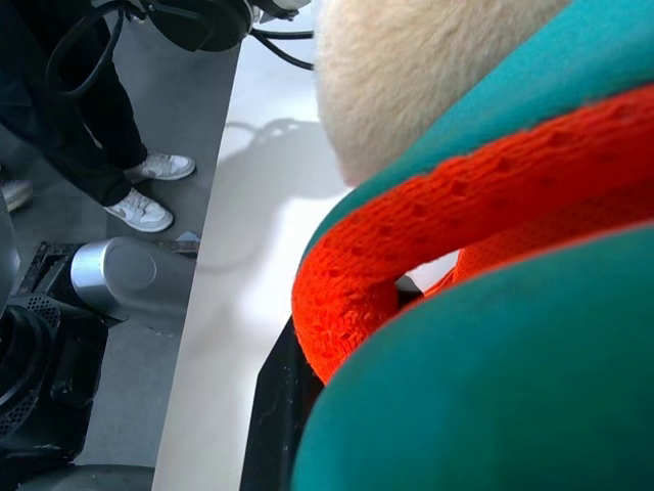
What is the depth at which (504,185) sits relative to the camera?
0.155ft

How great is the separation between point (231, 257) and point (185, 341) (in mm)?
70

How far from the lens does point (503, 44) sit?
61mm

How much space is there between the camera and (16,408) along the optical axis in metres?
0.255

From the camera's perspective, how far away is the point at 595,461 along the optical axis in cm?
4.8

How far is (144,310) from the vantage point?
1.057 ft

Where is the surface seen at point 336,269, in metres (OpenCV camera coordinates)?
(0.002, 0.003, 0.058)

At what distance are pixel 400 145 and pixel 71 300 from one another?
34.3 cm

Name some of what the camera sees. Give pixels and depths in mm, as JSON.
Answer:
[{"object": "orange strap", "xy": [359, 276], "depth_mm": 57}]

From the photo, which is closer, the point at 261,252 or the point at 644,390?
the point at 644,390

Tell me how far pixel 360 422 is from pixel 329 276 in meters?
0.020

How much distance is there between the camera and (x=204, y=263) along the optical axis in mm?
315

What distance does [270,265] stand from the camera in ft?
0.983

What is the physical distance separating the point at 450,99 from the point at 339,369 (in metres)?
0.046

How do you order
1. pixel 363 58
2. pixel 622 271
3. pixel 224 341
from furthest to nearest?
1. pixel 224 341
2. pixel 363 58
3. pixel 622 271

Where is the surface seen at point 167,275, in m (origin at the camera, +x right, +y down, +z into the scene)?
(-0.124, 0.023, 0.323)

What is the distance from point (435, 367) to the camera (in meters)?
0.051

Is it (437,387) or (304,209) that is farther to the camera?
(304,209)
